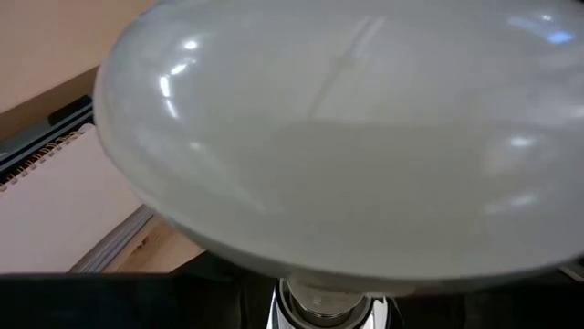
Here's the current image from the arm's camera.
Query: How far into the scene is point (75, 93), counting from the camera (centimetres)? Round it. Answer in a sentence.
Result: The camera sees point (75, 93) at a depth of 36cm.
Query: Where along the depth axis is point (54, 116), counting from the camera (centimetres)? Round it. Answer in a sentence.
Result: Point (54, 116) has a depth from the camera of 32cm.
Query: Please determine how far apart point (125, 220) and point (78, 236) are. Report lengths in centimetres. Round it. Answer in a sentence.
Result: The actual distance between point (125, 220) and point (78, 236) is close to 3cm.
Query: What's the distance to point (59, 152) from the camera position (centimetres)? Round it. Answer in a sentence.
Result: The distance from the camera to point (59, 152) is 27cm.
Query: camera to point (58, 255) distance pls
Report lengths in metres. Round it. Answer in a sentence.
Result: The estimated depth of point (58, 255) from the camera is 0.20m.
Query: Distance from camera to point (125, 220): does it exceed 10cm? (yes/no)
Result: Yes.
